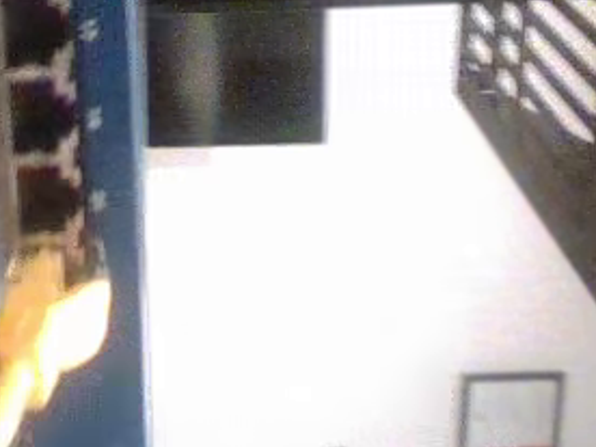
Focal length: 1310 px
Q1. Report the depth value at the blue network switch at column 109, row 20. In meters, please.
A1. 0.190 m

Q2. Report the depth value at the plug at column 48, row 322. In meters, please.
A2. 0.187 m

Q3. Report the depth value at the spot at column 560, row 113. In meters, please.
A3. 0.536 m

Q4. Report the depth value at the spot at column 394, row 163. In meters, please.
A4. 3.005 m

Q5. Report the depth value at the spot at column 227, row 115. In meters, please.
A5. 2.879 m

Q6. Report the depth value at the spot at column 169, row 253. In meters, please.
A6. 3.077 m

